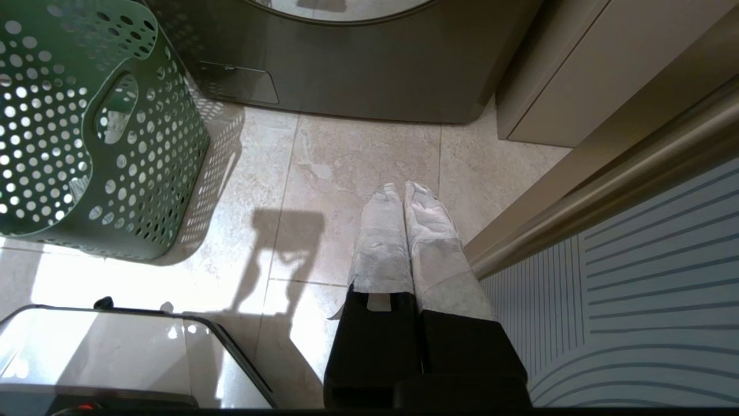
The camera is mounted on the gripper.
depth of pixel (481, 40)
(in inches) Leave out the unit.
23.0
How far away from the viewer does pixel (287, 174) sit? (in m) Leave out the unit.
0.779
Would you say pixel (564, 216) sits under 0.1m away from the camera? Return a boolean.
False
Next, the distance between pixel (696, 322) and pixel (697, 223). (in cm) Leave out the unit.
5.3
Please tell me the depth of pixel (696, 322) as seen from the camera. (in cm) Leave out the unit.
19.4
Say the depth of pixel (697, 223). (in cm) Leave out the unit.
20.0
